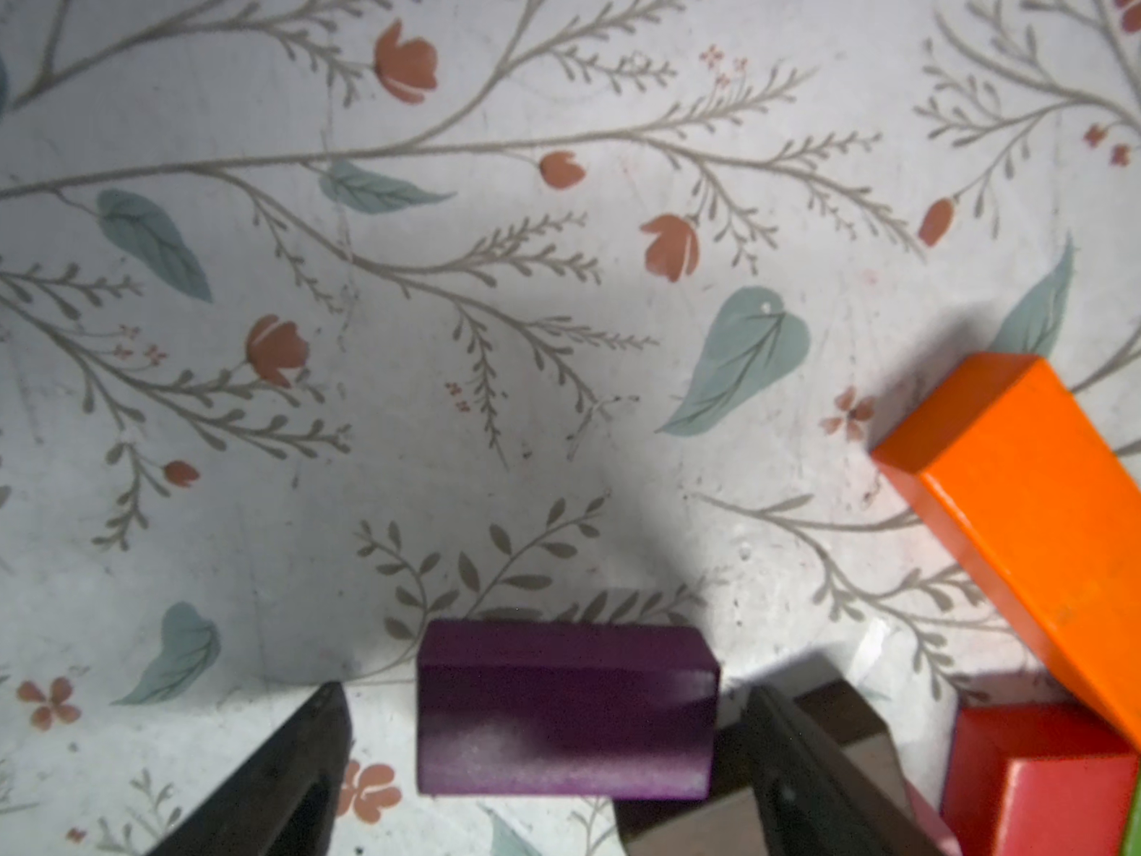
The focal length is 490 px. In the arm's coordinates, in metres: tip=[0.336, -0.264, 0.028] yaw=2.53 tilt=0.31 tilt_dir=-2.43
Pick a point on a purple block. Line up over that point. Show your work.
Purple block: pixel (563, 712)
Going straight down, the gripper lands at: (550, 709)
Gap right in the picture ~ 0.003 m
Gap up in the picture ~ 0.001 m
Picture right, in the arm's axes = (cos(yaw), sin(yaw)) = (cos(2.53), sin(2.53)) = (-0.819, 0.574)
Picture up, in the arm's axes = (-sin(yaw), cos(yaw)) = (-0.574, -0.819)
Move = gap right * picture right + gap up * picture up = 0.003 * (-0.819, 0.574) + 0.001 * (-0.574, -0.819) = (-0.003, 0.001) m
New position = tip + move = (0.336, -0.264) + (-0.003, 0.001) = (0.333, -0.263) m
Distance to move = sqrt((-0.003)**2 + 0.001**2) = 0.003 m
Lined up before the move (within 0.02 m)? 0.003 < 0.02, so yes
